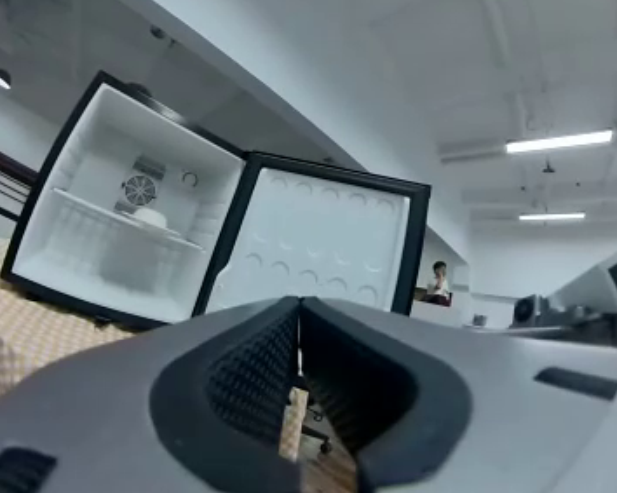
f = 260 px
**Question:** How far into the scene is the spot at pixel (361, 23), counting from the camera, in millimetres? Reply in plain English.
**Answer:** Relative to the camera, the spot at pixel (361, 23) sits at a depth of 2244 millimetres.

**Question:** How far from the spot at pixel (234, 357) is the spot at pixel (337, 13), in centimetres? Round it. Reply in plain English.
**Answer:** Going straight from the spot at pixel (337, 13) to the spot at pixel (234, 357) covers 313 centimetres.

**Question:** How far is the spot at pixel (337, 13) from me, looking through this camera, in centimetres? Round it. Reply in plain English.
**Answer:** The spot at pixel (337, 13) appears at a camera distance of 203 centimetres.

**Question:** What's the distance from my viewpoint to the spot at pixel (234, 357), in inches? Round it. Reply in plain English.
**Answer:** The camera sees the spot at pixel (234, 357) at a depth of 3 inches.

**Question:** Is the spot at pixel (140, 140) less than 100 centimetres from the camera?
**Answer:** Yes

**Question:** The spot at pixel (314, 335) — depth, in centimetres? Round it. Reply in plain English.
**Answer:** The depth of the spot at pixel (314, 335) is 11 centimetres.

